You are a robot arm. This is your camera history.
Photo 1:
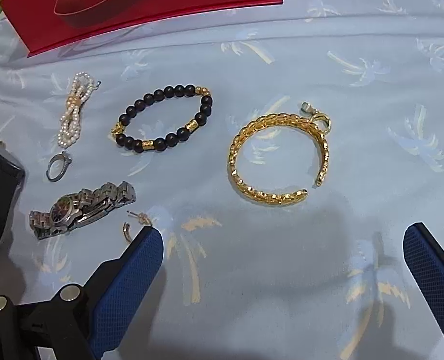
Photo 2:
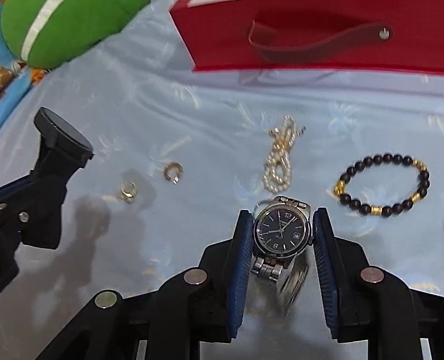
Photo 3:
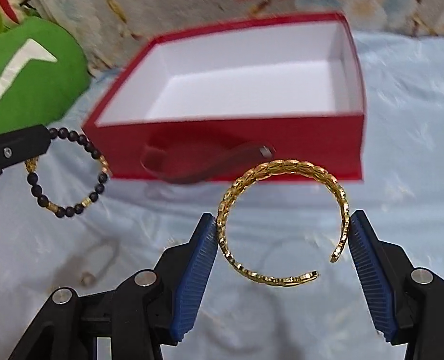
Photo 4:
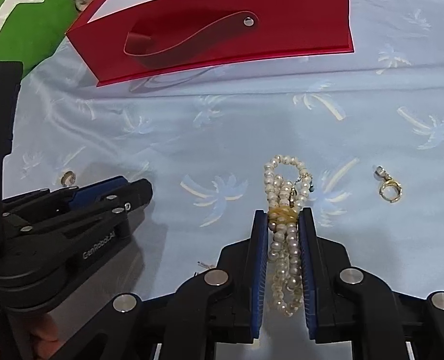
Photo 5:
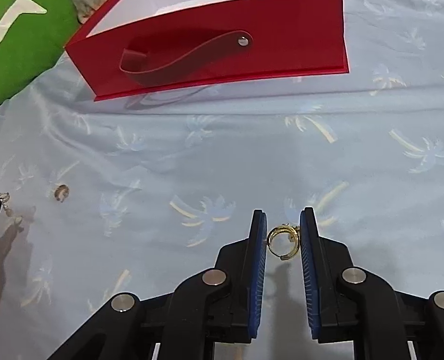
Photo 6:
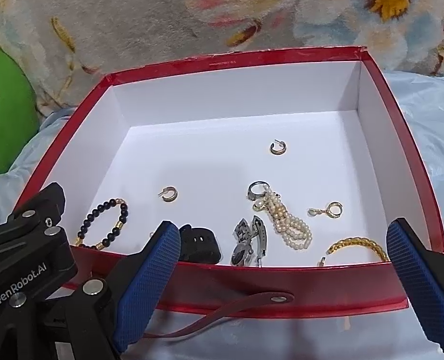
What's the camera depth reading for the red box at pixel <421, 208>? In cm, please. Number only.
16.1

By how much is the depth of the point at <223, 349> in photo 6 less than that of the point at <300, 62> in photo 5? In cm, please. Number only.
7.1

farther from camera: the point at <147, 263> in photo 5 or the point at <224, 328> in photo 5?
point at <147, 263> in photo 5

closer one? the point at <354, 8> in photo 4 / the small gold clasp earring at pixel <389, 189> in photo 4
small gold clasp earring at pixel <389, 189> in photo 4

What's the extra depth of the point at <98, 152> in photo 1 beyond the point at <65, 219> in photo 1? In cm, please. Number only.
3.2

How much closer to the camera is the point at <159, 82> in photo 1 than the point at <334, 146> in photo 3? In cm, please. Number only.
4.4

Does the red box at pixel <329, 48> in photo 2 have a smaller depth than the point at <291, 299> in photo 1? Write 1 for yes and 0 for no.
0

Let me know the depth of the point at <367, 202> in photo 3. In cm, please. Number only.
27.4

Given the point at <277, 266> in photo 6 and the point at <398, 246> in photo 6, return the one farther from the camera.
point at <277, 266> in photo 6

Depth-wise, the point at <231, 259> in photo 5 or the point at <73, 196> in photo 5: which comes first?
point at <231, 259> in photo 5

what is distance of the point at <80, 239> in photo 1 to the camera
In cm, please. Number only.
17.0

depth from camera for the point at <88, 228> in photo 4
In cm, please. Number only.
12.7

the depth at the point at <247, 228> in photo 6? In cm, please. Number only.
25.9

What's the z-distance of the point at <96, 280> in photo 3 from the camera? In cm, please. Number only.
28.9

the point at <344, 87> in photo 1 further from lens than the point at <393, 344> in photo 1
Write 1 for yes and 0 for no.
1

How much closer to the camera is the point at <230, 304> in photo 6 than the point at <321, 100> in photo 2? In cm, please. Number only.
8.5

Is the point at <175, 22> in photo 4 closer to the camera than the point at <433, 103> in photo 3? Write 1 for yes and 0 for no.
1

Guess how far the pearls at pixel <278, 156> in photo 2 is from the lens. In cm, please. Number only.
23.6

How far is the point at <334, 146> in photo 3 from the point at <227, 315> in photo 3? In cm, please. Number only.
18.4

